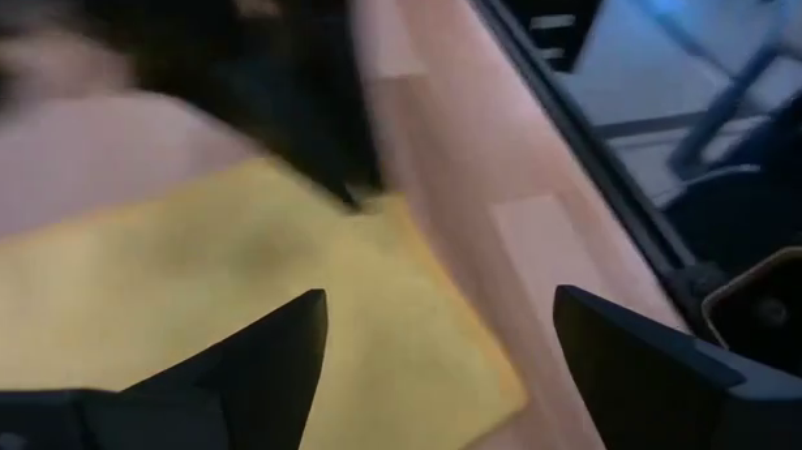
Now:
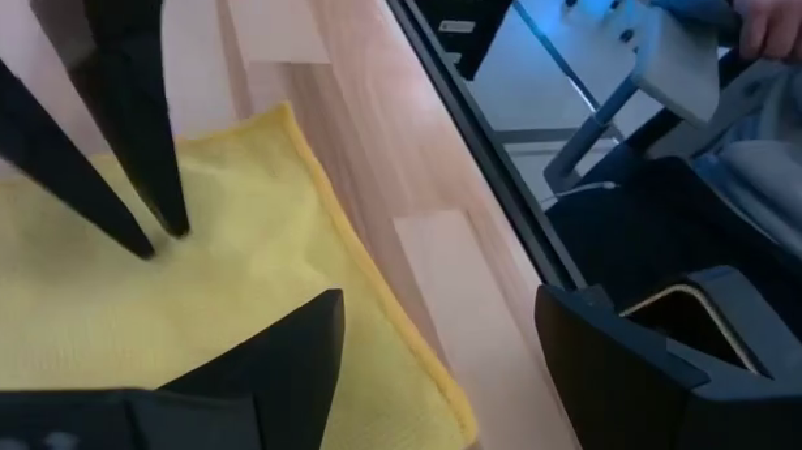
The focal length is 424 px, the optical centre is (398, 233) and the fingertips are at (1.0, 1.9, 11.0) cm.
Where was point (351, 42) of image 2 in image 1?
[442, 51]
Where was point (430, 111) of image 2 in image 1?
[523, 109]
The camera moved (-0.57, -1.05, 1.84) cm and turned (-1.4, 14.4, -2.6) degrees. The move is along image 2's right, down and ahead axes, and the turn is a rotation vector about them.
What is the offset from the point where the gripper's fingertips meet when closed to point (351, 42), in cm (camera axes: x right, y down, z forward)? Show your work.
In image 1: (442, 51)
Lens distortion: small
Corrected for the turn = (442, 51) rotated by (1.4, -14.4, 2.6) degrees = (343, 38)
Parallax in x = 343 - 351 = -8 px, too small to triangulate
Estimated depth ~ 24.9 cm
Right of the camera = (x - centre x) * depth / focal length = (351 - 398) * 24.9 / 424 = -2.8 cm
Down from the camera = (y - centre y) * depth / focal length = (42 - 233) * 24.9 / 424 = -11.2 cm
From the fingertips = (right, down, depth) - fingertips = (-2.8, -11.2, 24.9) - (1.0, 1.9, 11.0) = (-3.8, -13.1, 13.9) cm
Between the fingers? no
